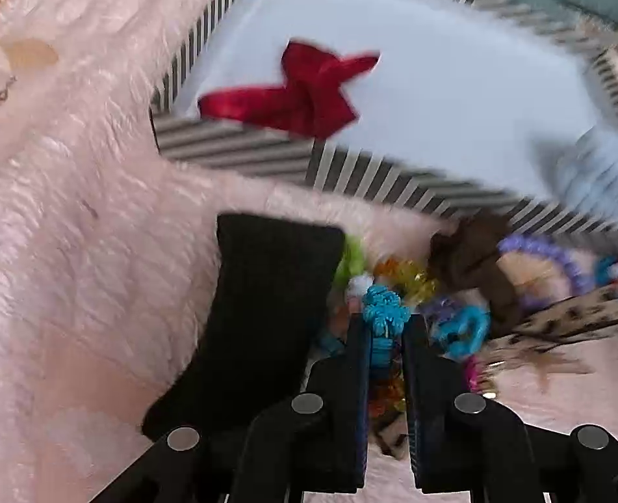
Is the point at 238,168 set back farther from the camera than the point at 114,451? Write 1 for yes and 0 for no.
1
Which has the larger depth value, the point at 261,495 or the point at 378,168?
The point at 378,168 lies farther out.
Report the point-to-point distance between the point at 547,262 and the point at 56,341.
The distance is about 25.0 centimeters.
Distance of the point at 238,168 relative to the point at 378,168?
Just about 6.8 centimeters.
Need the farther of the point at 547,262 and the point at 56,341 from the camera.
The point at 547,262, it's more distant.
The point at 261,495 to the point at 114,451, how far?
It's about 11.1 centimeters.
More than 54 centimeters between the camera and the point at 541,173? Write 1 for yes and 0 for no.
0
